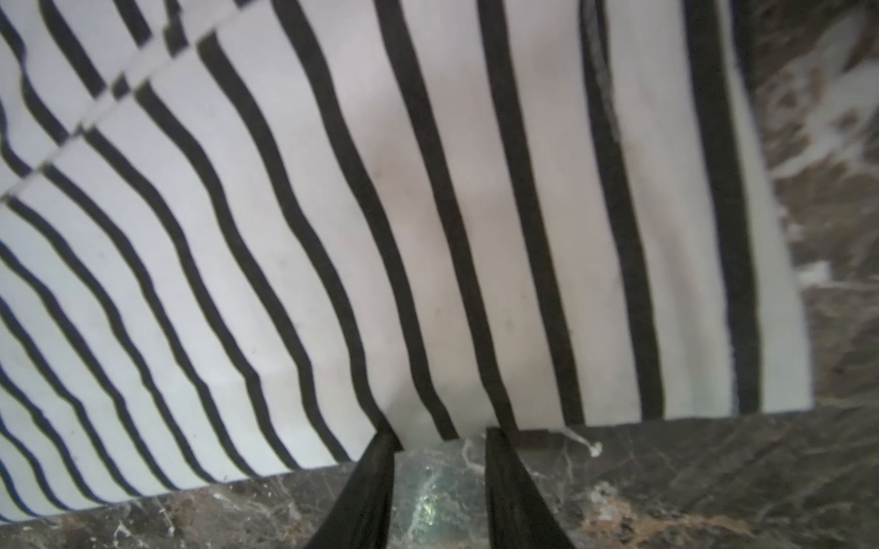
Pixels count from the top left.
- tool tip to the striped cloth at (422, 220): 2.5 inches
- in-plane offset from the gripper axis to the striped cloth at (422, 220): left 0.1 inches / up 2.5 inches
